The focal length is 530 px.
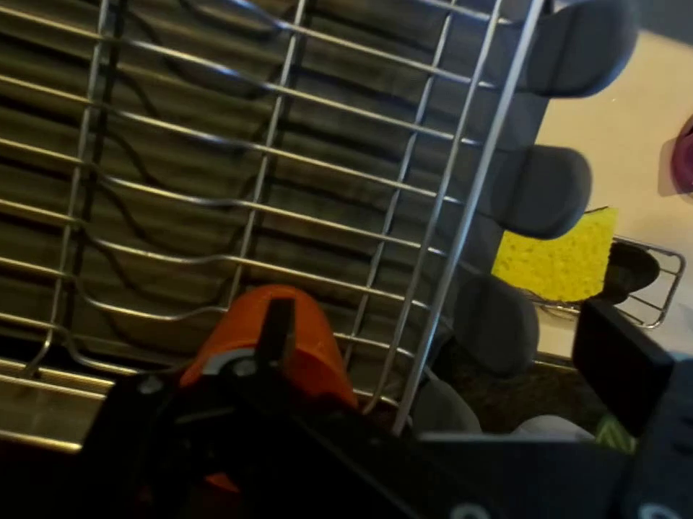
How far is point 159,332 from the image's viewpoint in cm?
31.3

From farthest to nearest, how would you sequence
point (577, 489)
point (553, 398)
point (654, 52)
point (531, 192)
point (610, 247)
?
point (654, 52), point (610, 247), point (553, 398), point (531, 192), point (577, 489)

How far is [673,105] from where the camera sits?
57.6cm

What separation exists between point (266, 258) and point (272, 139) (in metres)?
0.068

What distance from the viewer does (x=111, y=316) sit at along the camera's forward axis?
1.007 feet

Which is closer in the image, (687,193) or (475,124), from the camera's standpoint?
(475,124)

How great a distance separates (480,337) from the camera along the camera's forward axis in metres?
0.243

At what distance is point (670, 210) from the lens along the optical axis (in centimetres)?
60.3

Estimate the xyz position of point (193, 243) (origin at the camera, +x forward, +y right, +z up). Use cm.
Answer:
(30.2, -8.8, 0.9)

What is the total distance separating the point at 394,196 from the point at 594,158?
37.5cm

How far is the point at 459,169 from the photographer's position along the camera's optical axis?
31.1 centimetres

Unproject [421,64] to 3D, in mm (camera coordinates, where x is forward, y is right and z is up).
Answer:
(280, 39, 103)

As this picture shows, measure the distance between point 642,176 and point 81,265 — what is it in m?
0.566

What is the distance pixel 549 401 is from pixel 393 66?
0.257m

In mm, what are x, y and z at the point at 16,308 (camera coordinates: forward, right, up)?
(299, -189, -28)

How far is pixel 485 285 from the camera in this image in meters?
0.247

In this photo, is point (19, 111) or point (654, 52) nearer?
point (19, 111)

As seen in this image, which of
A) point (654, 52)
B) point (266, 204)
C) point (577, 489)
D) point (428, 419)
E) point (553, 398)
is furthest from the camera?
point (654, 52)

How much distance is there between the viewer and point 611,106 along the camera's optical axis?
56.8cm

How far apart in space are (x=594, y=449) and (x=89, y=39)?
281mm

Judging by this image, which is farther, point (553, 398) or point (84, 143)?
point (553, 398)

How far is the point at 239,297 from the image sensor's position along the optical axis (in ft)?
1.006

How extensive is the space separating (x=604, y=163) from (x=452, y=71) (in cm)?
36.9
